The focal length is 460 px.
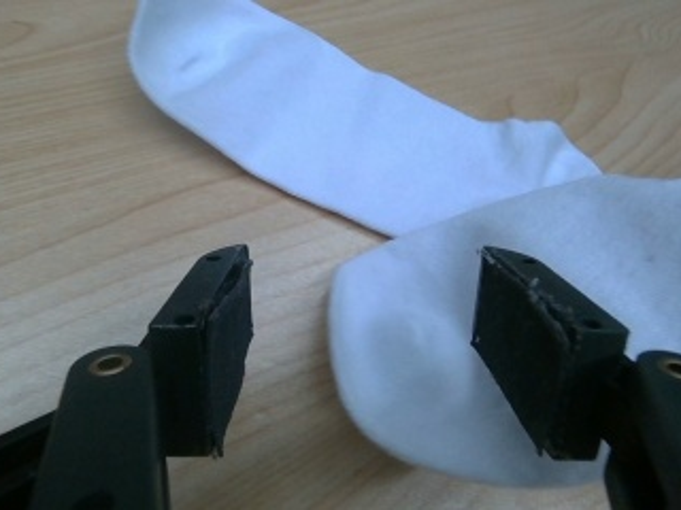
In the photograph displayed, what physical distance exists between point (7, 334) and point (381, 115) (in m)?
0.148

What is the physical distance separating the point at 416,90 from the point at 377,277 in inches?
4.29

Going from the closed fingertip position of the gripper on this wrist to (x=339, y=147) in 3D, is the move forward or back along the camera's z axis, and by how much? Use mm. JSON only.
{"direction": "forward", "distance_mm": 59}

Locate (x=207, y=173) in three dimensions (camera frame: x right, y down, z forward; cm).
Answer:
(-4.5, -2.8, 15.5)

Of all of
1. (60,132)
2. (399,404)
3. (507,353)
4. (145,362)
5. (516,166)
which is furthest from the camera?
(516,166)

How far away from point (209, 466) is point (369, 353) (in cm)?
4.7

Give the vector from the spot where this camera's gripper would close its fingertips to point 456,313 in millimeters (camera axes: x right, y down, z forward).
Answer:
(25, 7, 4)

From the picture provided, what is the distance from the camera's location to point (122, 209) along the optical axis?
13.9 cm

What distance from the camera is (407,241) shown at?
145 mm

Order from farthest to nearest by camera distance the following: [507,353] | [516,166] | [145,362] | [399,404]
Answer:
[516,166], [399,404], [507,353], [145,362]

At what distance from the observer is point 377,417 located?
11.9cm

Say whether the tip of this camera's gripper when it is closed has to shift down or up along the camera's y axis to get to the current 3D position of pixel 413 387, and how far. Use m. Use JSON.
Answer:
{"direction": "down", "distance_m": 0.023}

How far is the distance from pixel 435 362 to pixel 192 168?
0.331 feet

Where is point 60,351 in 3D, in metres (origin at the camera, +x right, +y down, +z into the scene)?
(-0.071, 0.025, 0.113)

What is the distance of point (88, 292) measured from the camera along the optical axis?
0.123 m

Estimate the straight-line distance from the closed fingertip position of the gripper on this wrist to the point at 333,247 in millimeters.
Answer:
39

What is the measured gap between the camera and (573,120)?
227 millimetres

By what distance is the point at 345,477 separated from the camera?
11.5 cm

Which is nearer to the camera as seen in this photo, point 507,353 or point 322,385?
point 507,353

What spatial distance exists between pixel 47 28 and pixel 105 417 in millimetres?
180

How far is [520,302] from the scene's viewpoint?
84 mm

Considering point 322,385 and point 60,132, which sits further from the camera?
point 60,132

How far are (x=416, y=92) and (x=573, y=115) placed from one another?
8.5cm

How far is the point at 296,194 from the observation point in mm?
157

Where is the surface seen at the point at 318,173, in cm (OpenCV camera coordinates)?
(-0.8, -2.9, 16.4)

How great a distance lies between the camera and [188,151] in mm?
157
